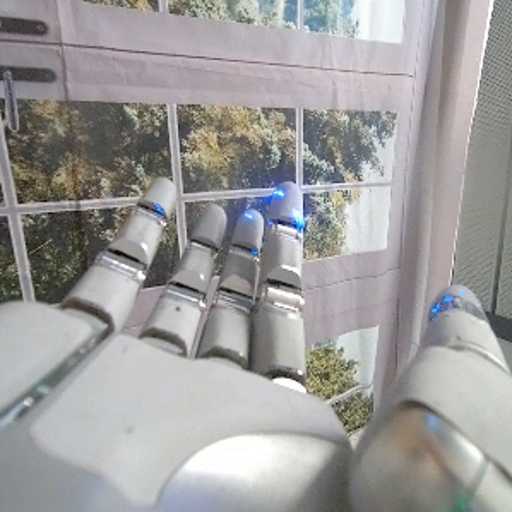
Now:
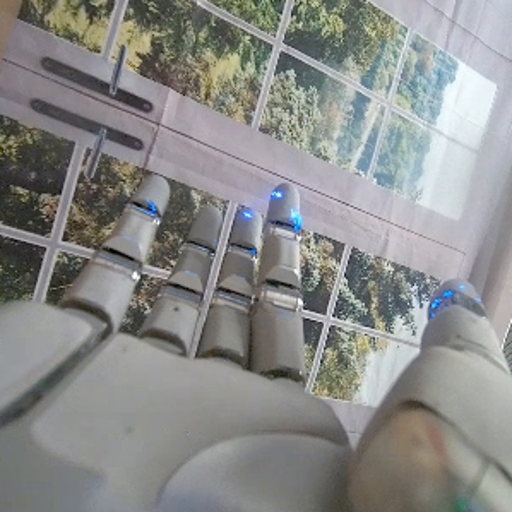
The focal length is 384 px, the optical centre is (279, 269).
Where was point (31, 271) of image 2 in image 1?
[3, 243]
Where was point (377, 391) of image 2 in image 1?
[361, 237]
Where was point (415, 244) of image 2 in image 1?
[363, 83]
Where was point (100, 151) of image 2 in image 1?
[14, 98]
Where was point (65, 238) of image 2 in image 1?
[21, 200]
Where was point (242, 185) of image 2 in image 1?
[173, 83]
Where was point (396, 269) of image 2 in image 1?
[351, 117]
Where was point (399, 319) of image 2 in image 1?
[365, 165]
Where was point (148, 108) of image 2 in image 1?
[42, 30]
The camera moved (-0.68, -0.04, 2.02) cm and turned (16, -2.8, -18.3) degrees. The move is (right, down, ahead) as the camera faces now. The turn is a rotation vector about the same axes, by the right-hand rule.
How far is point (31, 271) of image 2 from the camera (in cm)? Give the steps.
Same point in image 1: (3, 243)
Lens distortion: small
Without the rotation = (3, 243) rotated by (-16, 2.8, 18.3) degrees = (37, 269)
Shift in x = 37 - 31 = 6 px, too small to triangulate
Depth by eye ≈ 45.4 cm
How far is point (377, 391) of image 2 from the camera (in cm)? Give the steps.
Same point in image 1: (361, 237)
Lens distortion: small, but non-square pixels can throw off triangulation
Depth by eye ≈ 65.7 cm
